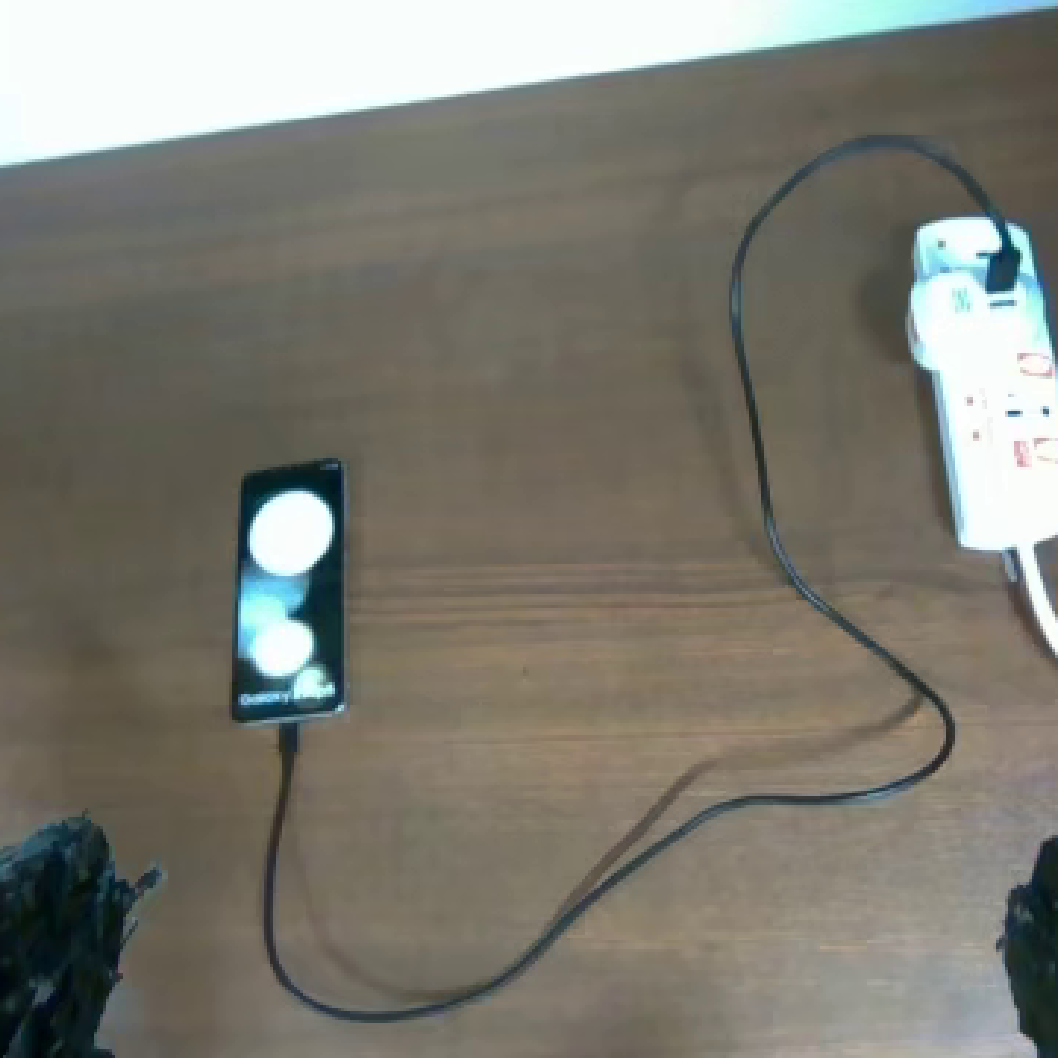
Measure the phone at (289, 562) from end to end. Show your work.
Actual size ≈ 16.3 cm
Endpoints: (289, 468), (289, 721)
Size in pixels = 721 - 468 = 253 px
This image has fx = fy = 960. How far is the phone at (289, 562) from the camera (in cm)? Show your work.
Distance = focal length × actual size / size in pixels = 960 × 16.3 / 253 = 61.8 cm
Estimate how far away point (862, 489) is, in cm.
55.8
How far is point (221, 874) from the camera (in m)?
0.53
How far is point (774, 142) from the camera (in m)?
0.67
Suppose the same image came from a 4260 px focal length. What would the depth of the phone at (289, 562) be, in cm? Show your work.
Distance = focal length × actual size / size in pixels = 4260 × 16.3 / 253 = 274.5 cm
